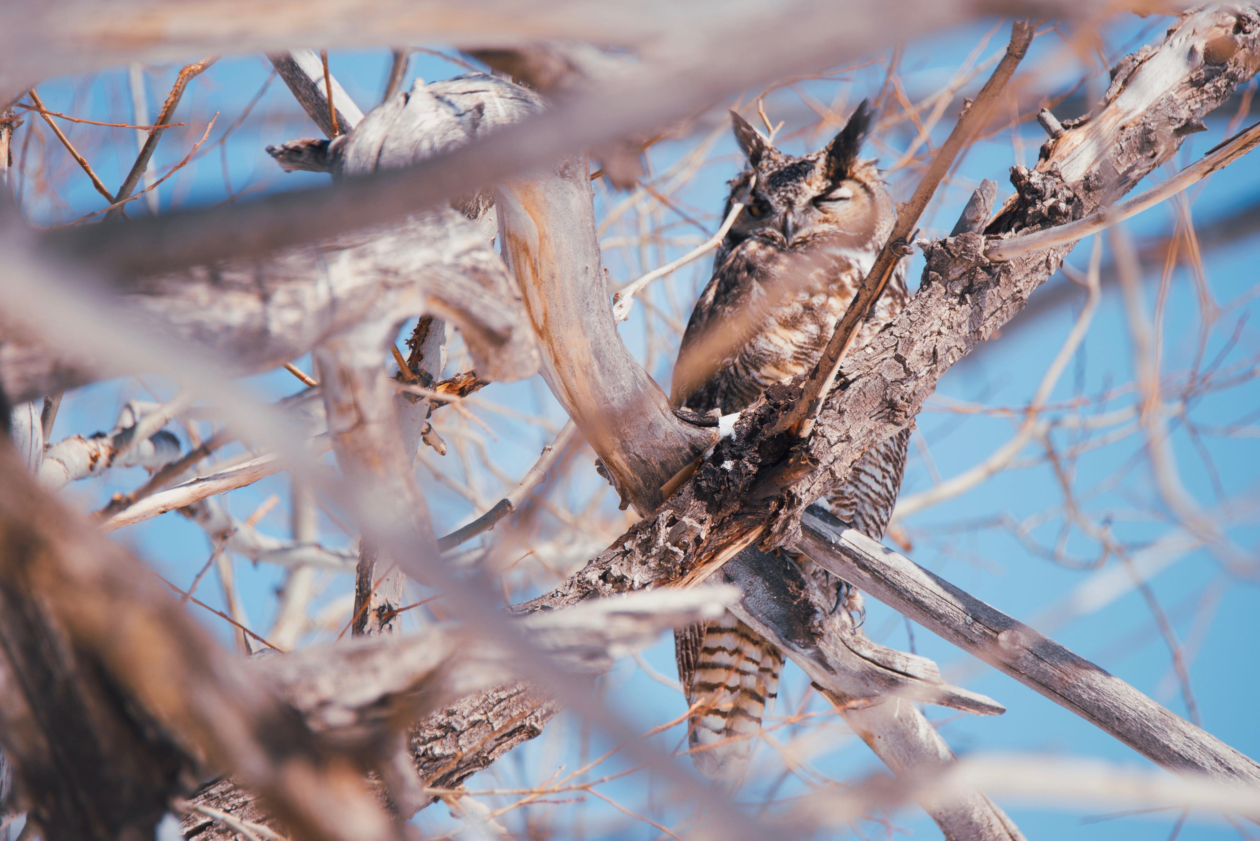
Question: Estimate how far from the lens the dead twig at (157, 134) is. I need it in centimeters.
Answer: 72.9

